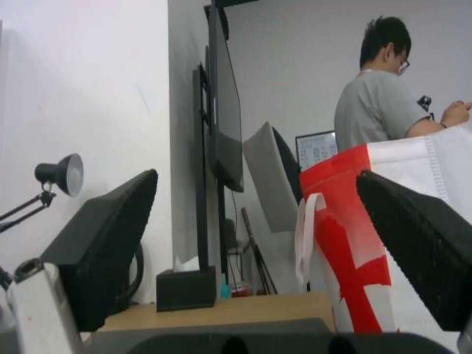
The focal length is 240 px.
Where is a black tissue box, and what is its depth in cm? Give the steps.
Location: (181, 290)
Endpoints: (156, 291), (216, 287)
Size in pixels = sqrt((216 - 156)^2 + (291 - 287)^2) = 60 px
Physical size: about 20.9 cm
Distance from the camera = focal length * physical size / size in pixels = 240 * 20.9 / 60 = 83.6 cm
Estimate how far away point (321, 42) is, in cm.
354.3
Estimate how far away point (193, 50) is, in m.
1.429
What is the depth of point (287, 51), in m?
3.622
